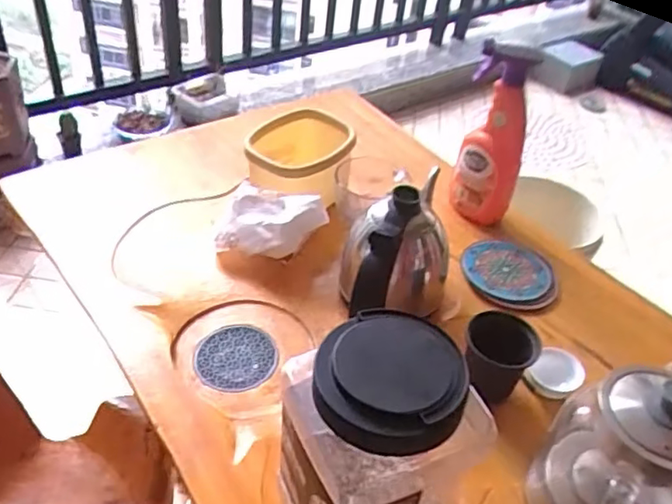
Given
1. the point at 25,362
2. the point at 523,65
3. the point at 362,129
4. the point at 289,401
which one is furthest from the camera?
the point at 25,362

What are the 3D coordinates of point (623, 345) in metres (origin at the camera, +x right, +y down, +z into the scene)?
(0.348, 0.113, 0.737)

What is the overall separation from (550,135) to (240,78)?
1263 mm

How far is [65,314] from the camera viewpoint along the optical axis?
152.3 centimetres

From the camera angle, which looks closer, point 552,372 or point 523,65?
point 552,372

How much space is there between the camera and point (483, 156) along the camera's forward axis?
82.9 cm

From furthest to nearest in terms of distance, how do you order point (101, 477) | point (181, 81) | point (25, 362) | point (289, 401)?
1. point (181, 81)
2. point (25, 362)
3. point (101, 477)
4. point (289, 401)

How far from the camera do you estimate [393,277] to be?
68.5cm

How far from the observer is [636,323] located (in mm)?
755

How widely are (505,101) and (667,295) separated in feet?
4.61

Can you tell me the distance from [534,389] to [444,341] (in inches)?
11.49

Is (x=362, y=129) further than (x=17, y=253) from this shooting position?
No

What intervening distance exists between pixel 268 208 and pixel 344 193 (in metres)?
0.15

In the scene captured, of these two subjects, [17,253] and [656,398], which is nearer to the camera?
[656,398]

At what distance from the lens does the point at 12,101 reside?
1569 mm

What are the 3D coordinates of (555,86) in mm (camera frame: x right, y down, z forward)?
(915, -689, 2531)

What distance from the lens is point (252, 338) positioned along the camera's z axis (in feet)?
2.27

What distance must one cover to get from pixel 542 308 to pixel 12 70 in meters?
1.42

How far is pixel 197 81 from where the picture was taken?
6.988ft

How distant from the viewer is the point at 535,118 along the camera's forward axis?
2.47m

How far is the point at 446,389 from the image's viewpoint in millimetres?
388

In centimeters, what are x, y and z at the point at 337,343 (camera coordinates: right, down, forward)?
(0.1, 6.2, 41.4)

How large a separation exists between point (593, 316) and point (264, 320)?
40.5cm
